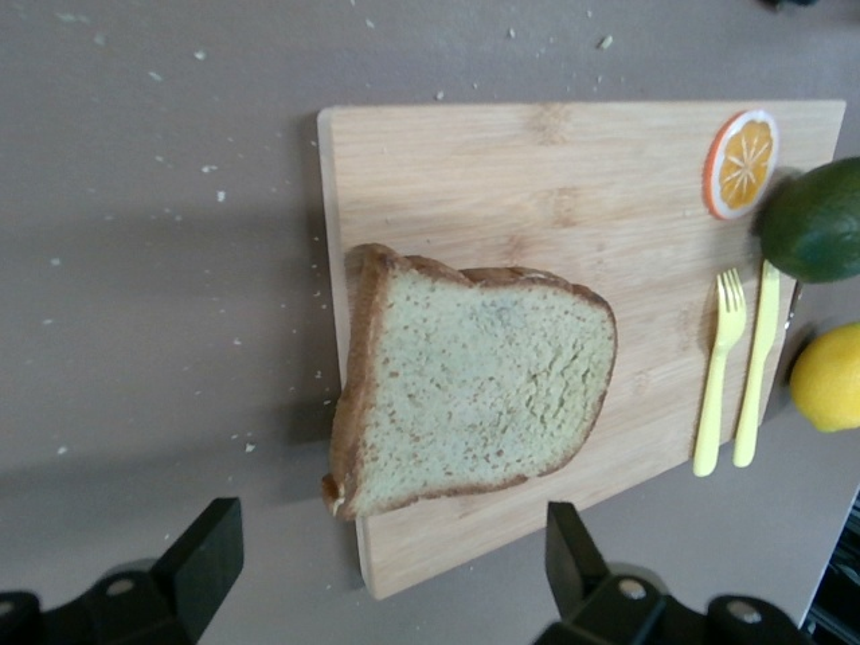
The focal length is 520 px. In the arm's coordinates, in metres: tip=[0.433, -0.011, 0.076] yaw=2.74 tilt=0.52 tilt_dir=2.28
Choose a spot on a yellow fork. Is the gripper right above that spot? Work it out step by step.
Yellow fork: pixel (715, 372)
Spot straight below the gripper: (342, 433)
Gap right in the picture ≈ 0.254 m
Gap up in the picture ≈ -0.033 m (as if seen from straight overhead; perspective puts the point's pixel above the landing spot)
Picture right, in the arm's axes = (cos(yaw), sin(yaw)) = (cos(2.74), sin(2.74)) = (-0.920, 0.391)
Picture up, in the arm's axes = (-sin(yaw), cos(yaw)) = (-0.391, -0.920)
Move = gap right * picture right + gap up * picture up = 0.254 * (-0.920, 0.391) + (-0.033) * (-0.391, -0.920) = (-0.221, 0.130) m
New position = tip + move = (0.433, -0.011) + (-0.221, 0.130) = (0.212, 0.119) m
Length of the move = sqrt((-0.221)^2 + 0.130^2) = 0.256 m
Lined up (within 0.02 m)? 0.256 >= 0.02, so no
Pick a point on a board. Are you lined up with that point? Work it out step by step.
Board: pixel (565, 176)
Spot straight below the gripper: (342, 433)
Gap right in the picture ≈ 0.114 m
Gap up in the picture ≈ 0.095 m
Picture right, in the arm's axes = (cos(yaw), sin(yaw)) = (cos(2.74), sin(2.74)) = (-0.920, 0.391)
Picture up, in the arm's axes = (-sin(yaw), cos(yaw)) = (-0.391, -0.920)
Move = gap right * picture right + gap up * picture up = 0.114 * (-0.920, 0.391) + 0.095 * (-0.391, -0.920) = (-0.142, -0.043) m
New position = tip + move = (0.433, -0.011) + (-0.142, -0.043) = (0.291, -0.054) m
Length of the move = sqrt((-0.142)^2 + (-0.043)^2) = 0.148 m
Lined up (within 0.02 m)? 0.148 >= 0.02, so no
